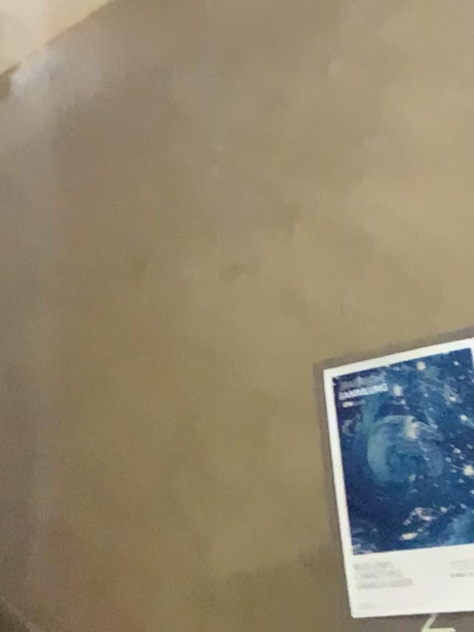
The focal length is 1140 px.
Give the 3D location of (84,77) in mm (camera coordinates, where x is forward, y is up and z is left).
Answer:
(4545, 964, 617)

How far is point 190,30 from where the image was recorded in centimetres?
408

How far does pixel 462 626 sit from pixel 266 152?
1.72m

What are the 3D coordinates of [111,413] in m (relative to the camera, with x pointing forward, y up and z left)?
(4.07, -0.35, 0.45)

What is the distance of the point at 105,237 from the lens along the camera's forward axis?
4251 mm

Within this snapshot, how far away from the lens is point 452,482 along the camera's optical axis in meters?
2.59

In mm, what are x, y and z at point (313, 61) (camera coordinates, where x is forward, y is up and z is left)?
(3586, 807, -243)

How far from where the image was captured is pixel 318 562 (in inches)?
127

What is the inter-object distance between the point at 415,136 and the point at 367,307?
50cm

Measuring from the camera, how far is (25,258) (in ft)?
15.2

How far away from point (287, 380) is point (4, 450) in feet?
5.05

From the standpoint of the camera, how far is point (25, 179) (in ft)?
15.6

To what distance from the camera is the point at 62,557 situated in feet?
13.6

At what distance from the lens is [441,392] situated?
2619mm

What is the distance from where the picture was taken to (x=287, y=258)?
3532mm
